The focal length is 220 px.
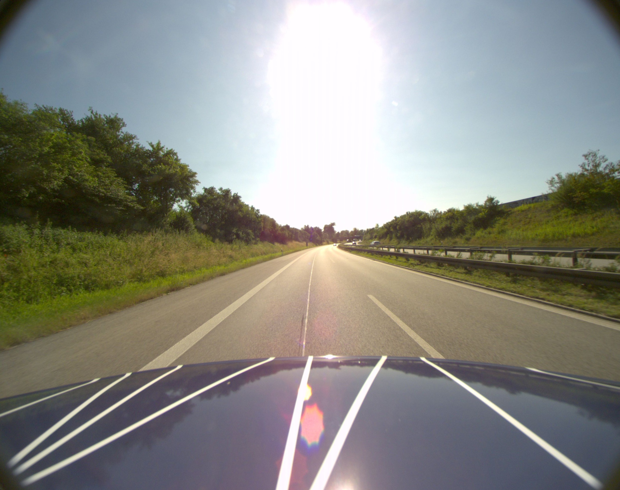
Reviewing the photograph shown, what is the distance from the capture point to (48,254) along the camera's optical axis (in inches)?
327

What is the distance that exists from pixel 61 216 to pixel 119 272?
217 inches

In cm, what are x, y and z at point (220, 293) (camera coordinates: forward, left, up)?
(779, 325, -163)

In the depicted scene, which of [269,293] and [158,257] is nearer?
[269,293]

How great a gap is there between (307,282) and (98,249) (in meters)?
10.2

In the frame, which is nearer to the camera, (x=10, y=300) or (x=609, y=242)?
(x=10, y=300)

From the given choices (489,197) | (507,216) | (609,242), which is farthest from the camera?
(489,197)

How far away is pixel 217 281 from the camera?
10.4 meters

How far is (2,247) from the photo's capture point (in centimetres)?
744

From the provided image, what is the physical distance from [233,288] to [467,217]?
4313 centimetres

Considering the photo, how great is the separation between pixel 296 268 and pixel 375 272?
5311mm

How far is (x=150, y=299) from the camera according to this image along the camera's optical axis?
22.7 ft

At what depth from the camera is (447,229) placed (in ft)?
136

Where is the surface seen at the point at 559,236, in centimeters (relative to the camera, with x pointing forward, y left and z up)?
(2072, -2365, 100)

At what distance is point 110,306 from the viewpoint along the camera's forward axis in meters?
5.87

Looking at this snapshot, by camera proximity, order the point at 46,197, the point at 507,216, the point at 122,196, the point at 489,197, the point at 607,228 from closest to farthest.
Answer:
the point at 46,197 → the point at 122,196 → the point at 607,228 → the point at 507,216 → the point at 489,197

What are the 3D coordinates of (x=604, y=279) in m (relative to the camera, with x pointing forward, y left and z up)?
(4.84, -6.52, -0.72)

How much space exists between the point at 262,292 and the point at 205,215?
80.9ft

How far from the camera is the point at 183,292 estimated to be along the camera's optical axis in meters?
8.20

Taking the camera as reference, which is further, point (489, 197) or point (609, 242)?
point (489, 197)

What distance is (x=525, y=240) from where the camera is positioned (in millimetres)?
24056

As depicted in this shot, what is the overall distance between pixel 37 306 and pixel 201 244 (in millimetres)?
13162

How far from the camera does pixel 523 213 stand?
96.6ft
